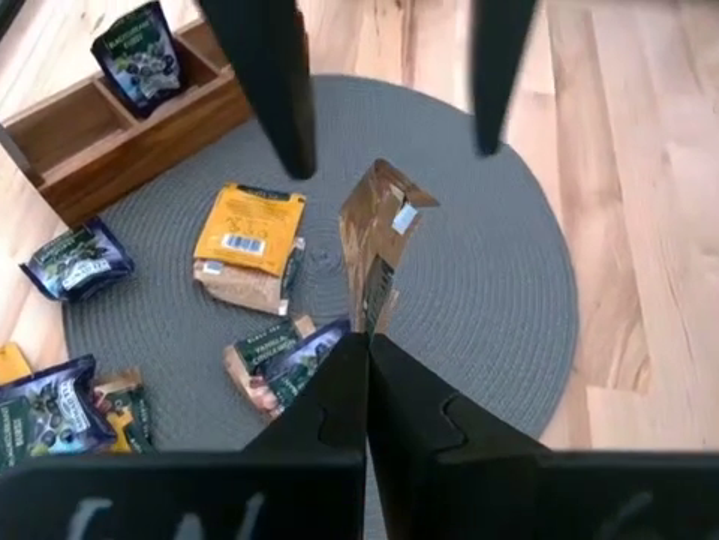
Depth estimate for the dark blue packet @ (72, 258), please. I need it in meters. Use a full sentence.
From the lens, the dark blue packet @ (72, 258) is about 0.324 meters away.
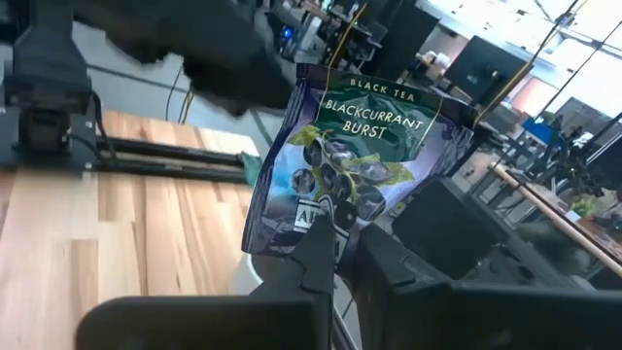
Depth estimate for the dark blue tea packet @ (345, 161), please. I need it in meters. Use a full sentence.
From the lens, the dark blue tea packet @ (345, 161) is about 0.119 meters away.
